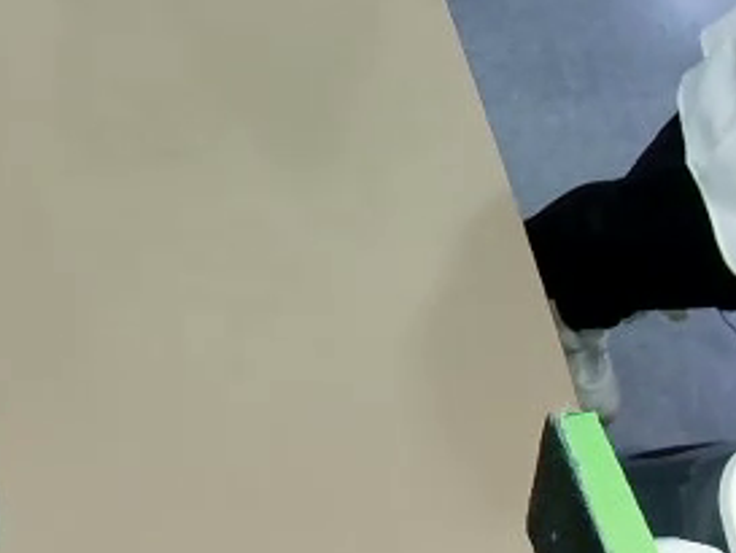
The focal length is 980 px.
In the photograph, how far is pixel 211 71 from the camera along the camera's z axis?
2.430ft

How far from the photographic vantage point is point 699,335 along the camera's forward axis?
1.965 metres

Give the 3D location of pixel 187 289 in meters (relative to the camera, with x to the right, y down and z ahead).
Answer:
(-0.127, 0.010, 0.683)

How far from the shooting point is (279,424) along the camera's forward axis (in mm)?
679

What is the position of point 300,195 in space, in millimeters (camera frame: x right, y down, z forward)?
(-51, -61, 736)

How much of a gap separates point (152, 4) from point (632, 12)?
1.693 meters

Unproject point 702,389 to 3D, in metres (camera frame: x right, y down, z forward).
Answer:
(0.691, 0.239, 1.931)

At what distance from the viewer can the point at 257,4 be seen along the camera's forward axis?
0.774m

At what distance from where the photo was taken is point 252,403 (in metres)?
0.676

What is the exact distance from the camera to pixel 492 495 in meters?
0.723

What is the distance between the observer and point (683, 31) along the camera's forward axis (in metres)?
2.225

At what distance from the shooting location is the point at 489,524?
71.5 centimetres

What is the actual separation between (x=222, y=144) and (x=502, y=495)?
34.0 cm

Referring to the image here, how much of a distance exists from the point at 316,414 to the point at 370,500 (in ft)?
0.241

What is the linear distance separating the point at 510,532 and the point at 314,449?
0.167 meters

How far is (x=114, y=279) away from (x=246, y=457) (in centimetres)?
15.5

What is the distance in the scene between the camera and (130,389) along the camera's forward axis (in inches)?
25.55
